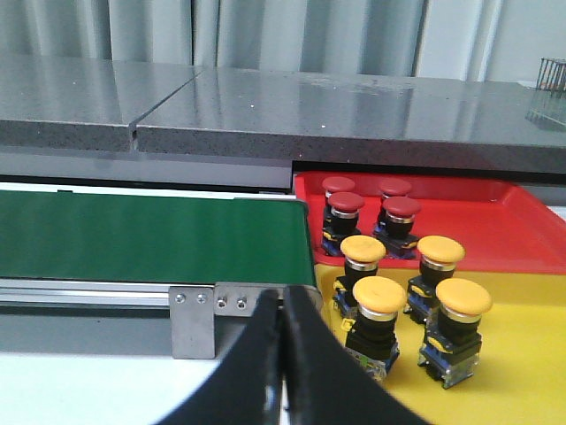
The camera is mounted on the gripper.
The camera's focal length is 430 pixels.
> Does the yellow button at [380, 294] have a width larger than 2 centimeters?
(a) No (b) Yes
b
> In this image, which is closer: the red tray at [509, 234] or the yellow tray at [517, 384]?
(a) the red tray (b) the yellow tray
b
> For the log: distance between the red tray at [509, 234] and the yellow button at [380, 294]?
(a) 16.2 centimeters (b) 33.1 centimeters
b
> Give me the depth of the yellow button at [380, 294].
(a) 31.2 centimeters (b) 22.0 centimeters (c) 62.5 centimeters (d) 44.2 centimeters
a
